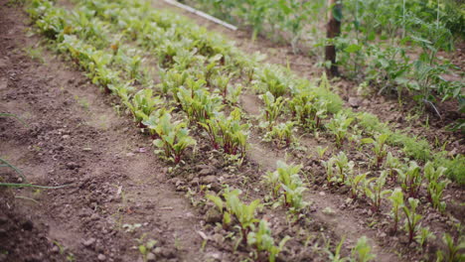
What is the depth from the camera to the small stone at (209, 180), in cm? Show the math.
Opposite edges: (202, 180), (216, 177)
Physical span across the view: about 14.2 cm
Apparent span = sqrt((216 - 202)^2 + (180 - 177)^2) = 14 px
Focal length: about 370 px
Depth = focal length * physical span / apparent span = 370 * 14.2 / 14 = 375.3 cm
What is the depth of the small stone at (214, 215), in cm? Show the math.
Opposite edges: (204, 215), (222, 215)
Physical span across the view: about 15.1 cm
Apparent span = 222 - 204 = 18 px
Depth = focal length * physical span / apparent span = 370 * 15.1 / 18 = 310.4 cm
